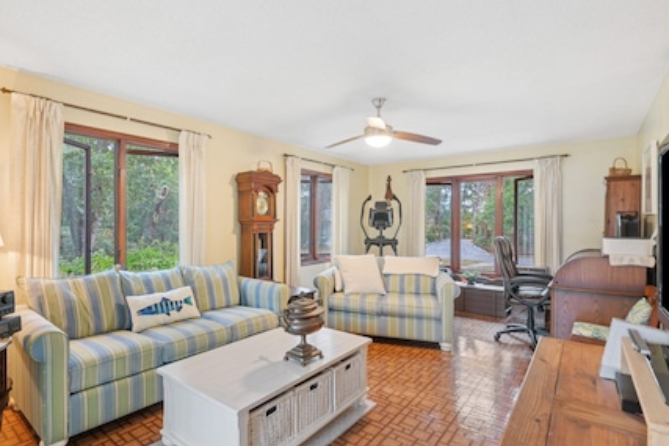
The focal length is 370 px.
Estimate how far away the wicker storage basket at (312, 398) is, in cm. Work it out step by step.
Edge pixels: (331, 370), (299, 432)
True size ≈ 38.5 cm
Size in pixels = sqrt((331 - 299)^2 + (432 - 370)^2) = 70 px
Distance from the camera = focal length * true size / size in pixels = 370 * 38.5 / 70 = 203.5 cm
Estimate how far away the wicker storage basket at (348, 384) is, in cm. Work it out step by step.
Edge pixels: (363, 351), (335, 410)
True size ≈ 39.7 cm
Size in pixels = sqrt((363 - 335)^2 + (410 - 351)^2) = 65 px
Distance from the camera = focal length * true size / size in pixels = 370 * 39.7 / 65 = 226.0 cm
